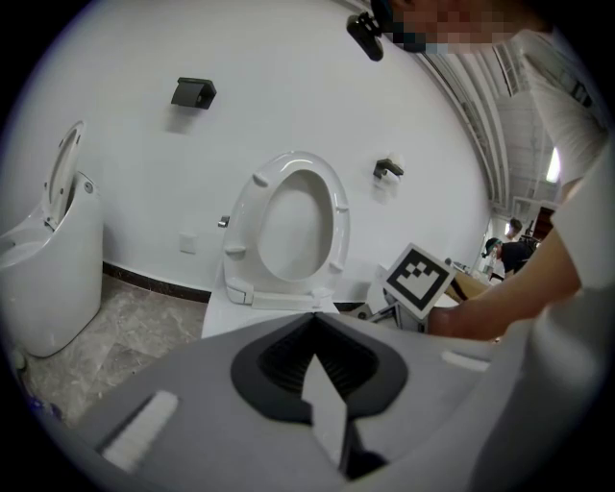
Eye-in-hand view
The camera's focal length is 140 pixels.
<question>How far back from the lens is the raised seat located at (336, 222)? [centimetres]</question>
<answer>approximately 43.3cm</answer>
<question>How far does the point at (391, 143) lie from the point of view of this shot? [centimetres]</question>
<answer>approximately 77.7cm</answer>
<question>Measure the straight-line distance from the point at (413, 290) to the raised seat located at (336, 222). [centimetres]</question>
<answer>approximately 32.6cm</answer>
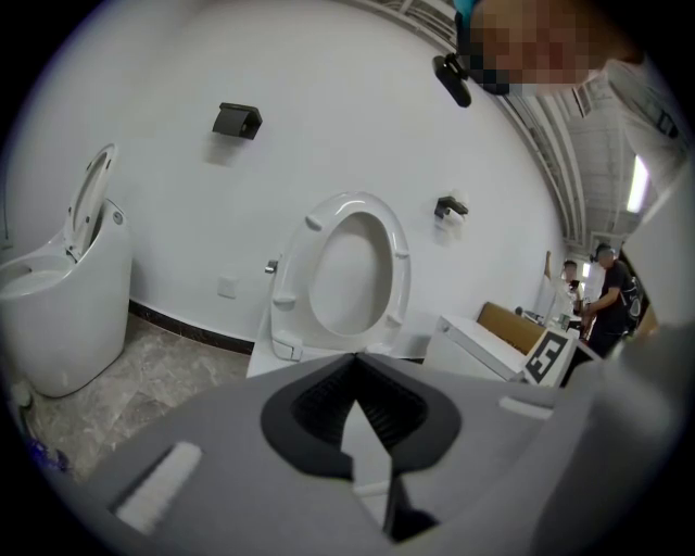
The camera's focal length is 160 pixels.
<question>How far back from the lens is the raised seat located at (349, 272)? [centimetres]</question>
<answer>approximately 44.9cm</answer>
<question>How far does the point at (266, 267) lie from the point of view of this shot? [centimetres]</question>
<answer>approximately 38.1cm</answer>
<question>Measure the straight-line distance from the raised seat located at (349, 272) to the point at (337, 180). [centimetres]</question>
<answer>approximately 45.6cm</answer>
